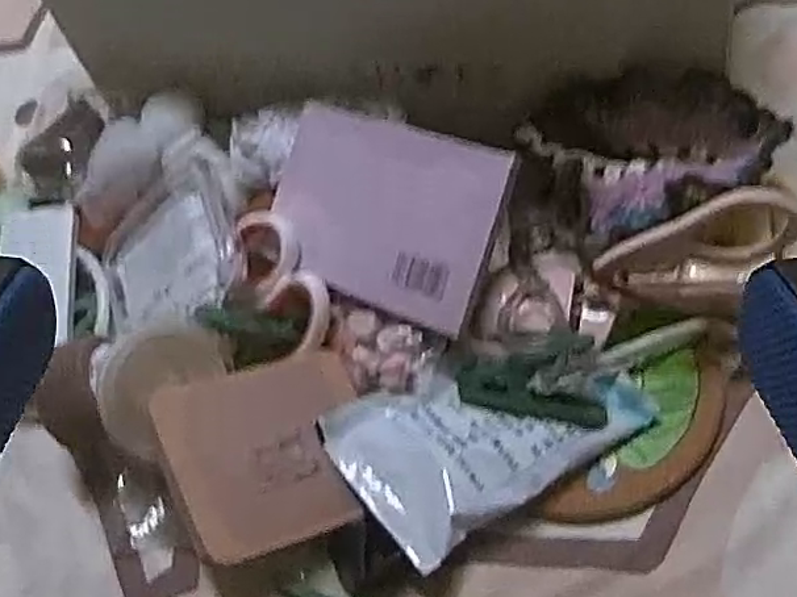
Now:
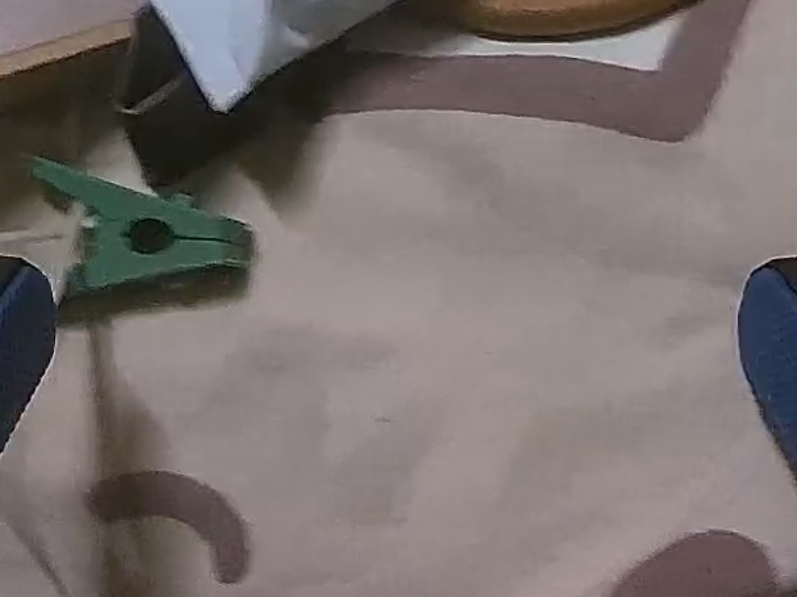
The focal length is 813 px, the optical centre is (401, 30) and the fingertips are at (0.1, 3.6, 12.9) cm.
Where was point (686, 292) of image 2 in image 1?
out of view
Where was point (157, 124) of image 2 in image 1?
[379, 576]
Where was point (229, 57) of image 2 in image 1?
[428, 547]
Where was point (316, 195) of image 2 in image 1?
out of view
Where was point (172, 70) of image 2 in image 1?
[390, 549]
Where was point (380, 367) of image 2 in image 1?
out of view
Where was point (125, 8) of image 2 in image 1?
[348, 509]
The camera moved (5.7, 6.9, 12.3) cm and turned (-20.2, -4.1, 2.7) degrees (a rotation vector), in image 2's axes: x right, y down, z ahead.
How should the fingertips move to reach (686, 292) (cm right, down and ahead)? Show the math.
Match in image 1: out of view, so can't triangulate
Depth by eye ≈ 11.1 cm
Right of the camera ≈ 4.2 cm
Down from the camera ≈ 3.9 cm
From the fingertips = (right, down, depth) − fingertips = (4.2, 3.9, 11.1) − (0.1, 3.6, 12.9) = (4.1, 0.3, -1.8) cm
Between the fingers? maybe
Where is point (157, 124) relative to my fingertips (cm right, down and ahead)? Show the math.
Match in image 1: (379, 576)
Lens distortion: significant, but it mostly cancels in the depth
Corrected for the turn = (379, 576) rotated by (20.2, 4.1, -2.7) degrees = (453, 228)
Disparity in x = 453 − 157 = 296 px
Pixels from centre = 453 − 401 = 52 px
Depth = (focal length × move right − pixels from centre × move ahead) ÷ disparity = (813 × 5.7 − 52 × 12.3) ÷ 296 = (4634.1 − 639.6) ÷ 296 = 3994.5 ÷ 296 = 13.5 cm
Right of the camera ≈ -4.2 cm
Down from the camera ≈ 1.6 cm
From the fingertips = (right, down, depth) − fingertips = (-4.2, 1.6, 13.5) − (0.1, 3.6, 12.9) = (-4.3, -2.0, 0.6) cm
Between the fingers? no
